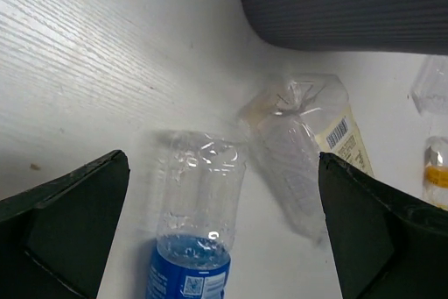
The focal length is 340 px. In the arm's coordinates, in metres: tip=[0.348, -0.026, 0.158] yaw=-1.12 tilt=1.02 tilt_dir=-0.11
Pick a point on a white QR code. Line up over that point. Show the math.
White QR code: at (194, 283)
Where the gripper would land: (104, 131)
Offset right in the picture ≈ 0.042 m
Offset up in the picture ≈ -0.110 m
Picture right, in the arm's axes = (cos(yaw), sin(yaw)) = (cos(-1.12), sin(-1.12)) = (0.436, -0.900)
Picture up, in the arm's axes = (-sin(yaw), cos(yaw)) = (0.900, 0.436)
Move = offset right × picture right + offset up × picture up = 0.042 × (0.436, -0.900) + (-0.110) × (0.900, 0.436) = (-0.081, -0.086) m
Goal = tip + move = (0.348, -0.026) + (-0.081, -0.086) = (0.267, -0.112) m
Length of the move = √((-0.081)² + (-0.086)²) = 0.118 m
Already lined up (within 0.02 m)? 0.118 ≥ 0.02, so no
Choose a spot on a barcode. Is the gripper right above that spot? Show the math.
Barcode: at (334, 137)
Where the gripper would land: (104, 131)
Offset right in the picture ≈ 0.171 m
Offset up in the picture ≈ -0.009 m
Picture right, in the arm's axes = (cos(yaw), sin(yaw)) = (cos(-1.12), sin(-1.12)) = (0.436, -0.900)
Picture up, in the arm's axes = (-sin(yaw), cos(yaw)) = (0.900, 0.436)
Move = offset right × picture right + offset up × picture up = 0.171 × (0.436, -0.900) + (-0.009) × (0.900, 0.436) = (0.066, -0.158) m
Goal = tip + move = (0.348, -0.026) + (0.066, -0.158) = (0.414, -0.184) m
Length of the move = √(0.066² + (-0.158)²) = 0.171 m
Lined up (within 0.02 m)? 0.171 ≥ 0.02, so no
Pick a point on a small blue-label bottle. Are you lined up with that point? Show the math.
Small blue-label bottle: at (191, 258)
Where the gripper would land: (104, 131)
Offset right in the picture ≈ 0.042 m
Offset up in the picture ≈ -0.092 m
Picture right, in the arm's axes = (cos(yaw), sin(yaw)) = (cos(-1.12), sin(-1.12)) = (0.436, -0.900)
Picture up, in the arm's axes = (-sin(yaw), cos(yaw)) = (0.900, 0.436)
Move = offset right × picture right + offset up × picture up = 0.042 × (0.436, -0.900) + (-0.092) × (0.900, 0.436) = (-0.064, -0.078) m
Goal = tip + move = (0.348, -0.026) + (-0.064, -0.078) = (0.284, -0.104) m
Length of the move = √((-0.064)² + (-0.078)²) = 0.101 m
Lined up (within 0.02 m)? 0.101 ≥ 0.02, so no
